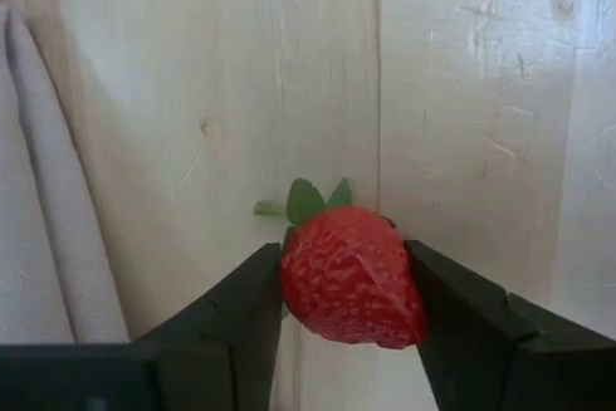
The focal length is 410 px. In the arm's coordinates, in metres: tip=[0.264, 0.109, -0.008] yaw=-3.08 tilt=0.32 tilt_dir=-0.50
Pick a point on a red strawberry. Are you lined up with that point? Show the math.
Red strawberry: pixel (350, 273)
Spot straight below the gripper: (343, 257)
Error right in the picture ≈ 0.005 m
Error up in the picture ≈ 0.005 m, after correcting for the viewing angle (in raw pixels, the point is below the landing spot)
Picture right, in the arm's axes = (cos(yaw), sin(yaw)) = (cos(-3.08), sin(-3.08)) = (-0.998, -0.062)
Picture up, in the arm's axes = (-sin(yaw), cos(yaw)) = (0.062, -0.998)
Move = error right × picture right + error up × picture up = 0.005 × (-0.998, -0.062) + 0.005 × (0.062, -0.998) = (-0.005, -0.005) m
New position = tip + move = (0.264, 0.109) + (-0.005, -0.005) = (0.259, 0.104) m
Distance to move = √((-0.005)² + (-0.005)²) = 0.007 m
Lined up (within 0.02 m)? 0.007 < 0.02, so yes
